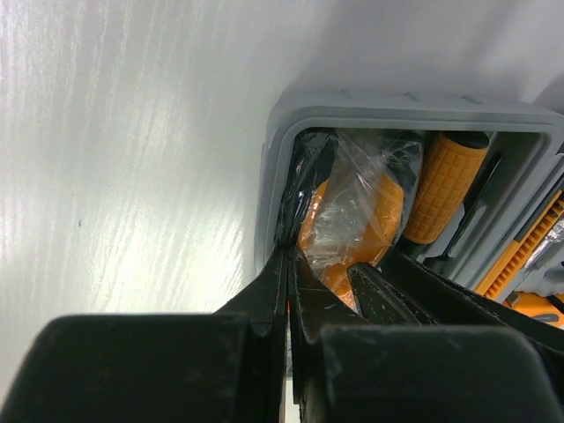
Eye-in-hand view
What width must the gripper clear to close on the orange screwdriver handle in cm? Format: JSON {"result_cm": 2.0}
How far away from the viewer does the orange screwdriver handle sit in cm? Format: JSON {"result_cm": 13.4}
